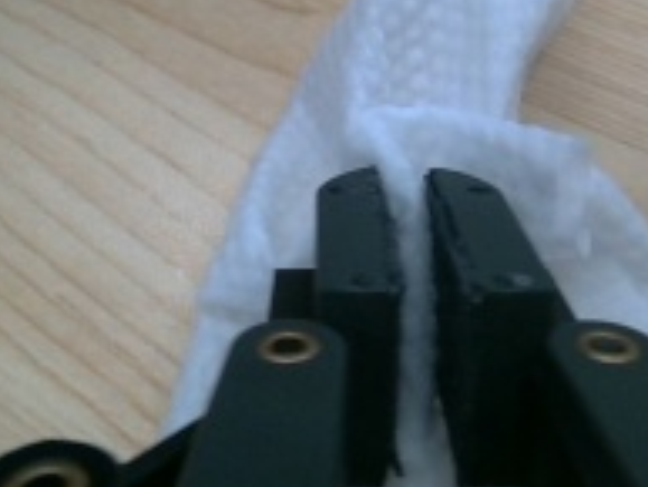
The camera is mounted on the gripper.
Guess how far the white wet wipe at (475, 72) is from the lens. 10.7 centimetres.
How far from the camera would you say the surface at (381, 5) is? 11.3 centimetres.
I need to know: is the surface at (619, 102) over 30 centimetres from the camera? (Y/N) N.
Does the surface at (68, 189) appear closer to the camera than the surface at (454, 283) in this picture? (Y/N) N.
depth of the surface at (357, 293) 7.3 centimetres.
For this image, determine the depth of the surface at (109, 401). 11.3 centimetres.
